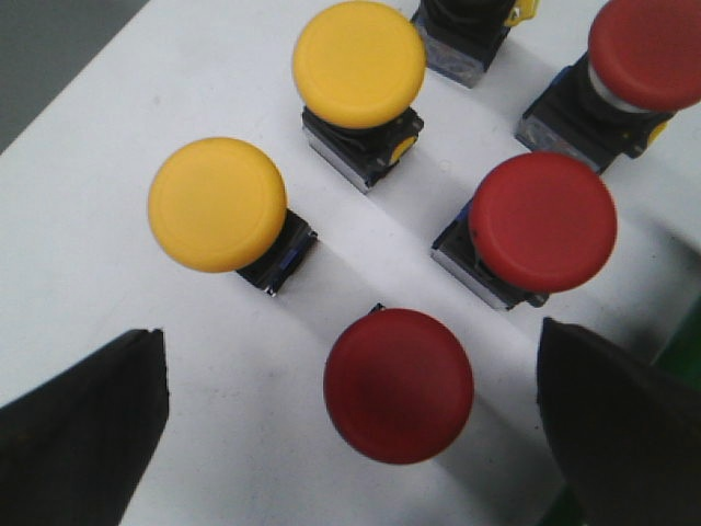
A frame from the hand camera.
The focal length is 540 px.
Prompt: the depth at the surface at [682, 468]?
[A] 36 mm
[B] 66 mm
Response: B

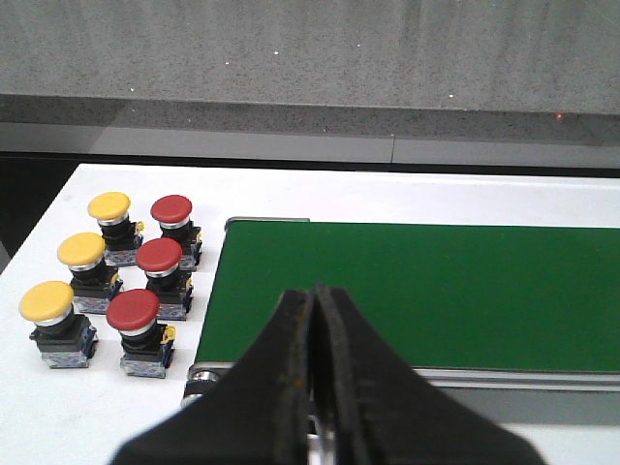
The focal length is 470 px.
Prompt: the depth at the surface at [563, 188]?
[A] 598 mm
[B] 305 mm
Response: A

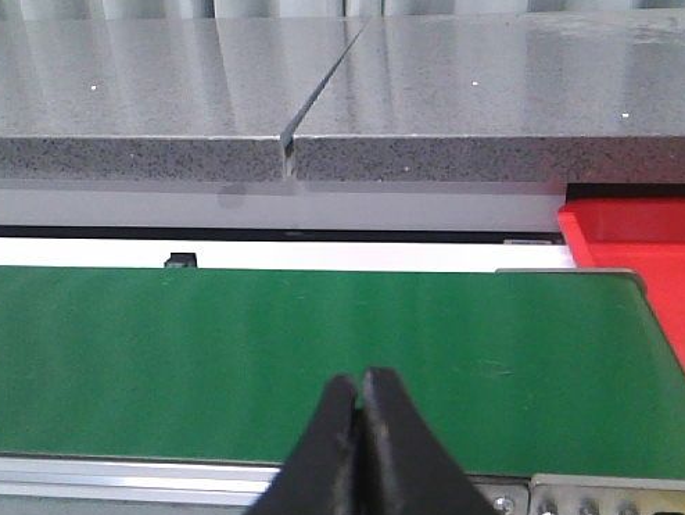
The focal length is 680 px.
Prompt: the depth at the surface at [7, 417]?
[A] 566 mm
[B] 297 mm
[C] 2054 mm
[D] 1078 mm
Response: B

